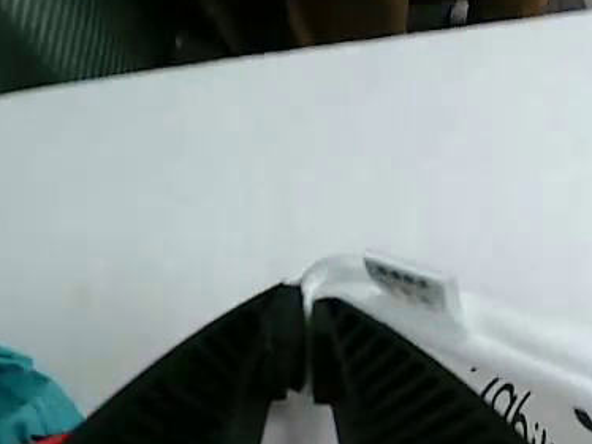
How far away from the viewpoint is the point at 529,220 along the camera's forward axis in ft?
1.381

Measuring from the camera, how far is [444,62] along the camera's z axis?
49.5 cm

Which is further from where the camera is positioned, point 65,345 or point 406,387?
point 65,345

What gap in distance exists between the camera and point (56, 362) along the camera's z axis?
44.1 centimetres

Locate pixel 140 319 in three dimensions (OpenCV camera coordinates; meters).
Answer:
(-0.094, 0.060, 0.443)

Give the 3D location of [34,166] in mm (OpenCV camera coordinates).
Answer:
(-187, -40, 524)

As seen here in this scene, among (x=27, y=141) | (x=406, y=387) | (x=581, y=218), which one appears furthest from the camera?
(x=27, y=141)

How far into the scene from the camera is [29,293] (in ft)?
1.544

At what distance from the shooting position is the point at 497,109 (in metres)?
0.466

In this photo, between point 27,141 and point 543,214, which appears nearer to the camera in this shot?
point 543,214

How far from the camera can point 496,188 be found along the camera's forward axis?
43.7cm

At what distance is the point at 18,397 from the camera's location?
1.341 ft

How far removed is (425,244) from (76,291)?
0.725 feet

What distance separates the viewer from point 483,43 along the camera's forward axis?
49.6 centimetres

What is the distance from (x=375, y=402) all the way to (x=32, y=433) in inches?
13.21

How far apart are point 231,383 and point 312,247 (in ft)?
1.103

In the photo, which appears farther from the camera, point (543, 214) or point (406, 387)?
point (543, 214)

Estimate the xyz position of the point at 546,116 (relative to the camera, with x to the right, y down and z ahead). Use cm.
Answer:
(16.3, -6.9, 45.6)

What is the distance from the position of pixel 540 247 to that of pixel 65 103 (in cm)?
35.9

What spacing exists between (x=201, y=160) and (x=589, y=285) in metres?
0.263

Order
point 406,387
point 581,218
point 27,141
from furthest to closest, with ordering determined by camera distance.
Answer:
point 27,141 → point 581,218 → point 406,387

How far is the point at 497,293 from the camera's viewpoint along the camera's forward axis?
403 millimetres

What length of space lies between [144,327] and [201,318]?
0.117 ft
